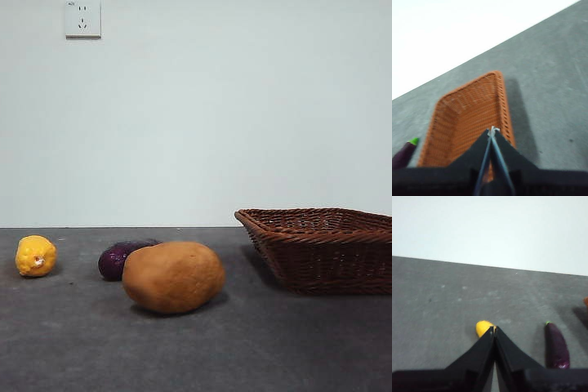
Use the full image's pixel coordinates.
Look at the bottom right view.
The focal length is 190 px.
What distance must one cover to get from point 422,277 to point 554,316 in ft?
1.349

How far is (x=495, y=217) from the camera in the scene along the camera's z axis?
2.174 feet

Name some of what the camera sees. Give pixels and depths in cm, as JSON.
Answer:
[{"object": "eggplant", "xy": [556, 346], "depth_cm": 38.9}, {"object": "yellow vegetable", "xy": [482, 328], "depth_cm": 40.3}]

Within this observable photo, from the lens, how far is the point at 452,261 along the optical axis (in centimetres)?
72.7

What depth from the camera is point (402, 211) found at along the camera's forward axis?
61.0 centimetres

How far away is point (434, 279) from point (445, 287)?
0.185ft

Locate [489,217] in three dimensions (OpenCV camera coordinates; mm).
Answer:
(-3, -263, 659)

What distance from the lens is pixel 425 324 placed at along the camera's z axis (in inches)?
16.58

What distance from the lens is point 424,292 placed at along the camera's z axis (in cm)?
52.5

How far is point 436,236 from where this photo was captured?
0.669 meters

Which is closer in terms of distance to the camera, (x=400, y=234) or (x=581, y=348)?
(x=581, y=348)

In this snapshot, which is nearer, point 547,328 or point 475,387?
point 475,387

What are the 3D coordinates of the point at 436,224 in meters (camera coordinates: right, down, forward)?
(-0.180, -0.235, 0.646)

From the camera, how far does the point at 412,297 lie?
49.6 cm

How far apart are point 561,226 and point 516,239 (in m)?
0.179

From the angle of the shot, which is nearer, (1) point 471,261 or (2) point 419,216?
(2) point 419,216

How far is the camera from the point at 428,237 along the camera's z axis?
667 mm

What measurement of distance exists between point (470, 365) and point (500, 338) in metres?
0.033
